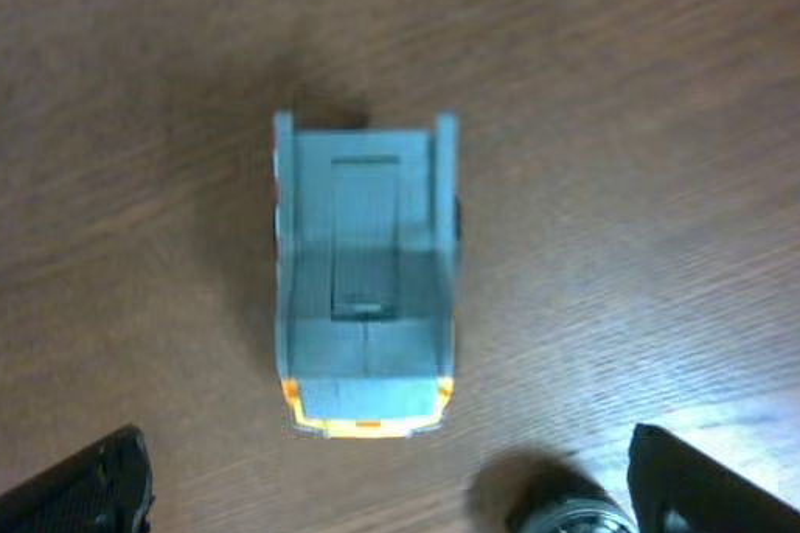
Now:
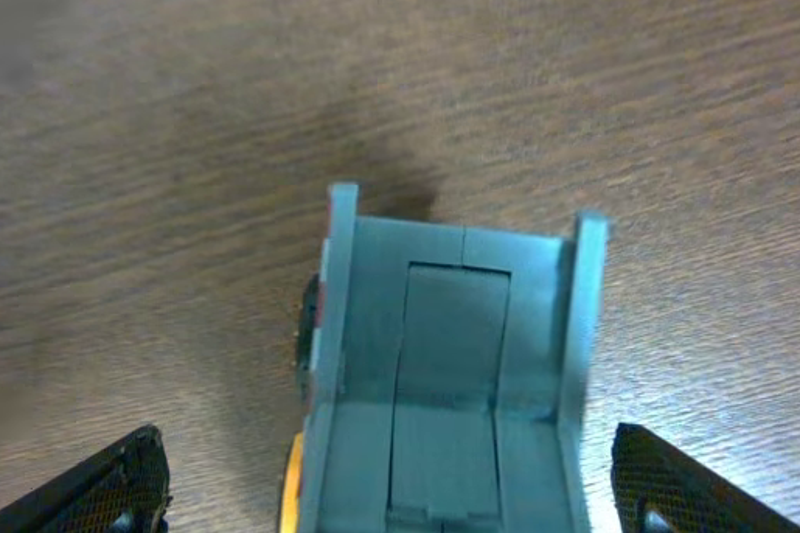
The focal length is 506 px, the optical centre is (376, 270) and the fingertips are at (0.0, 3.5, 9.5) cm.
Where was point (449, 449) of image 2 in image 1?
[368, 274]
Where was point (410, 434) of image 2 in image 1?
[344, 267]
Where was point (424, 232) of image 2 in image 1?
[338, 139]
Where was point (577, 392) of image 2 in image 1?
[447, 231]
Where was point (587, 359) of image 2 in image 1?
[450, 212]
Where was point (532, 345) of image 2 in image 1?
[415, 205]
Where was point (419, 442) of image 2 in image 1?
[349, 271]
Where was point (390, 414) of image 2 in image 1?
[331, 257]
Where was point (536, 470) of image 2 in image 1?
[422, 280]
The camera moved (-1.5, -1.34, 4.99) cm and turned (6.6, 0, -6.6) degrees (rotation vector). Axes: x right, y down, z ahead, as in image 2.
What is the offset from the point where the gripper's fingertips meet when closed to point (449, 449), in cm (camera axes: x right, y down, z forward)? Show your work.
Match in image 1: (368, 274)
Lens distortion: small
With the camera's turn undone = (368, 274) rotated by (-6.6, 0, 6.6) degrees = (364, 332)
Disparity in y = 332 − 449 = -117 px
Pixels from centre = 332 − 270 = 62 px
Depth = (focal length × move down − pixels from centre × move ahead) / disparity = (506 × (-1.34) − 62 × 4.99) / (-117) = (-678.04 − 309.38) / (-117) = -987.42 / (-117) = 8.4 cm
Right of the camera = (x − centre x) × depth / focal length = (449 − 376) × 8.4 / 506 = 1.2 cm
Down from the camera = (y − centre y) × depth / focal length = (449 − 270) × 8.4 / 506 = 3.0 cm
Offset = (right, down, depth) − fingertips = (1.2, 3.0, 8.4) − (0.0, 3.5, 9.5) = (1.2, -0.5, -1.1) cm
Between the fingers? yes
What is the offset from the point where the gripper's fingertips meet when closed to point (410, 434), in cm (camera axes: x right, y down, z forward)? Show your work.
Match in image 1: (344, 267)
Lens distortion: small
With the camera's turn undone = (344, 267) rotated by (-6.6, 0, 6.6) degrees = (341, 322)
Disparity in y = 322 − 434 = -112 px
Pixels from centre = 322 − 270 = 52 px
Depth = (focal length × move down − pixels from centre × move ahead) / disparity = (506 × (-1.34) − 52 × 4.99) / (-112) = (-678.04 − 259.48) / (-112) = -937.52 / (-112) = 8.4 cm
Right of the camera = (x − centre x) × depth / focal length = (410 − 376) × 8.4 / 506 = 0.6 cm
Down from the camera = (y − centre y) × depth / focal length = (434 − 270) × 8.4 / 506 = 2.7 cm
Offset = (right, down, depth) − fingertips = (0.6, 2.7, 8.4) − (0.0, 3.5, 9.5) = (0.6, -0.8, -1.1) cm
Between the fingers? maybe
